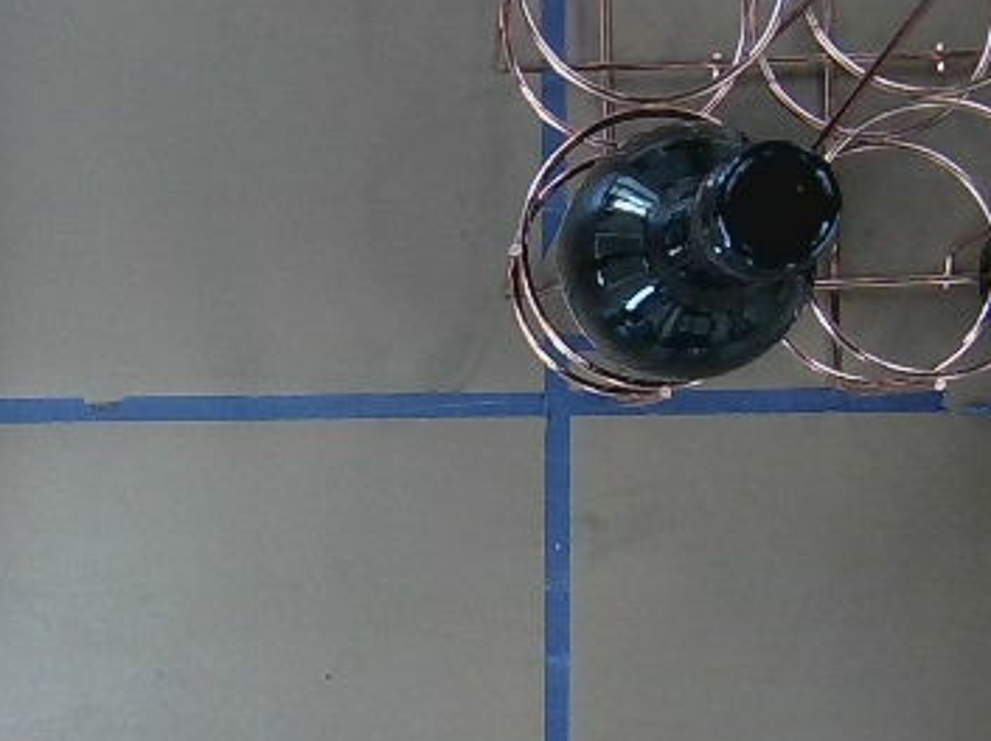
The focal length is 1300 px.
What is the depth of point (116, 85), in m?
0.516
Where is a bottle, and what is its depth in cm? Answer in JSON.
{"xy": [697, 231], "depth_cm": 28.1}
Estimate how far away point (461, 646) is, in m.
0.525
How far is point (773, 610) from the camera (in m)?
0.523
